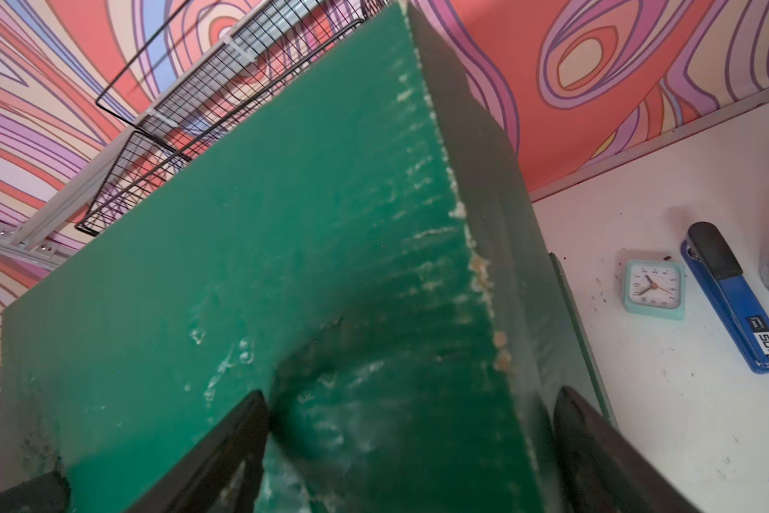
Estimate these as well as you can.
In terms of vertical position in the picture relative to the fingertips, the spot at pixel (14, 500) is further down.
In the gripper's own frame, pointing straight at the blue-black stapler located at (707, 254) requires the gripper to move down.
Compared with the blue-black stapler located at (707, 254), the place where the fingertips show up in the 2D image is lower.
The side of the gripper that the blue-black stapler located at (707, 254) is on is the right.
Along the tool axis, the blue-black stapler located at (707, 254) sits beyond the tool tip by 26.5 cm.
